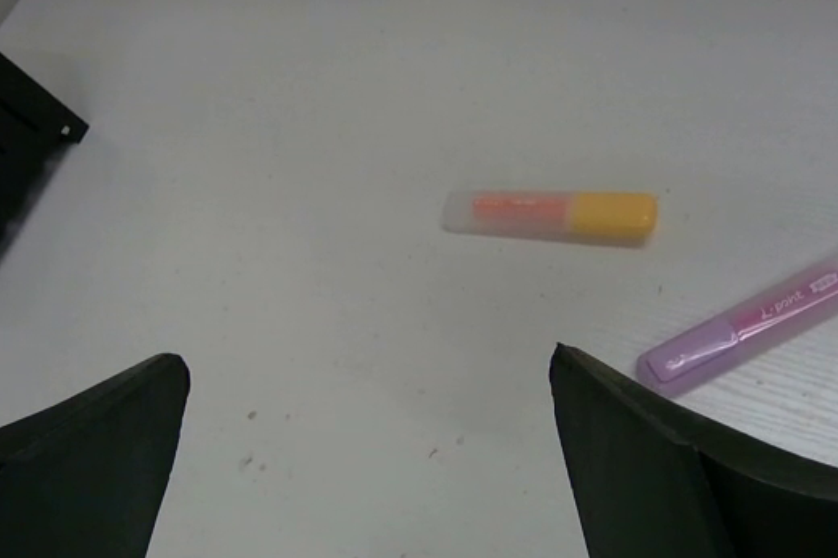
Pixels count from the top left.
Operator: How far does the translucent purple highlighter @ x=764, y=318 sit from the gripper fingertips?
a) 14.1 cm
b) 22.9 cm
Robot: b
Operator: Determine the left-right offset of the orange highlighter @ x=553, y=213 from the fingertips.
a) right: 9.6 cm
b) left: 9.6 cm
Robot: a
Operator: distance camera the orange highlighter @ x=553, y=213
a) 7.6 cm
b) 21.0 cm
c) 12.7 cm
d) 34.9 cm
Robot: d
